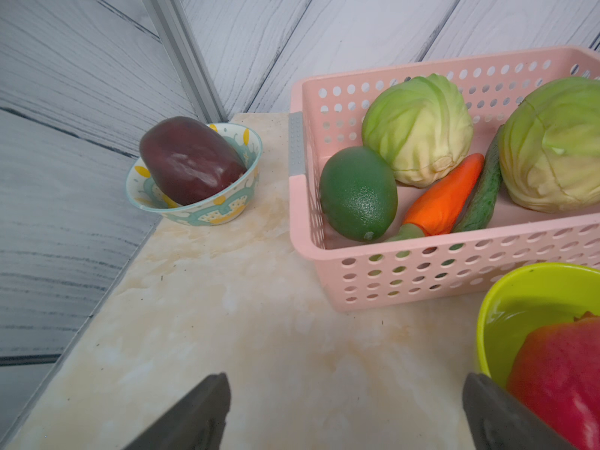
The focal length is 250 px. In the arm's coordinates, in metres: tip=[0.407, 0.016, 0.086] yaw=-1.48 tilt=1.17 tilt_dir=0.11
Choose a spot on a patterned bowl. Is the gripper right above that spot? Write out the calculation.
Patterned bowl: pixel (203, 212)
Going straight down, the gripper lands at: (342, 408)
Error right in the picture ≈ -0.108 m
Error up in the picture ≈ 0.120 m
Picture right, in the arm's axes = (cos(yaw), sin(yaw)) = (cos(-1.48), sin(-1.48)) = (0.091, -0.996)
Picture up, in the arm's axes = (-sin(yaw), cos(yaw)) = (0.996, 0.091)
Move = error right * picture right + error up * picture up = -0.108 * (0.091, -0.996) + 0.120 * (0.996, 0.091) = (0.110, 0.118) m
Target = tip + move = (0.407, 0.016) + (0.110, 0.118) = (0.517, 0.134) m
Length of the move = sqrt(0.110^2 + 0.118^2) = 0.161 m
Lined up (within 0.02 m)? 0.161 >= 0.02, so no
